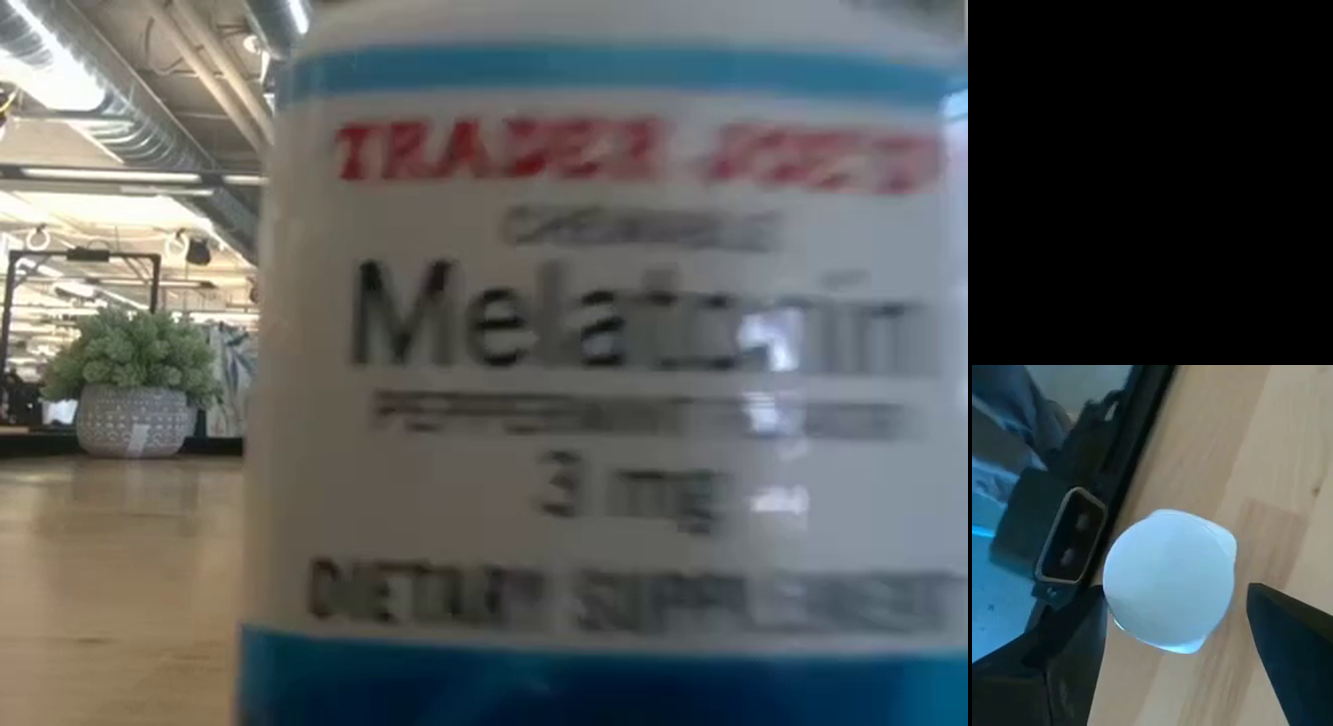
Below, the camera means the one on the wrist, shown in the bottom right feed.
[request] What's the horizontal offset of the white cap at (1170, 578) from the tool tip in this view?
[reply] left by 0.005 metres
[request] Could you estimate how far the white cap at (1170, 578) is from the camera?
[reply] 0.099 metres
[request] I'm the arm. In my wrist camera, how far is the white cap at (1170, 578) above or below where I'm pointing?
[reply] up by 0.011 metres
